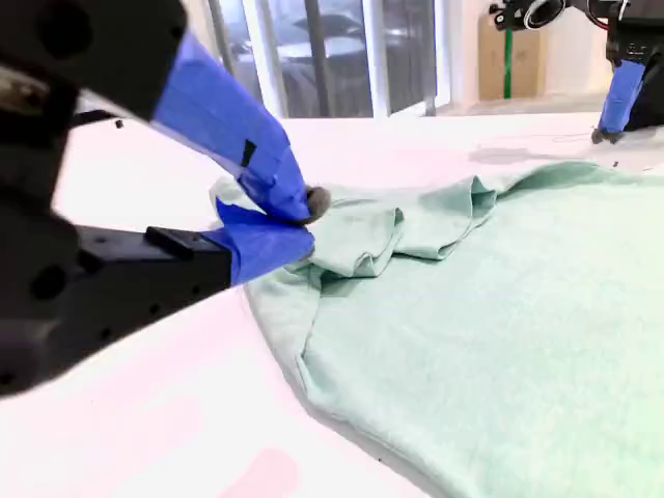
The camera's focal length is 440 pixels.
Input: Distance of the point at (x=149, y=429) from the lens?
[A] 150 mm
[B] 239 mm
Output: A
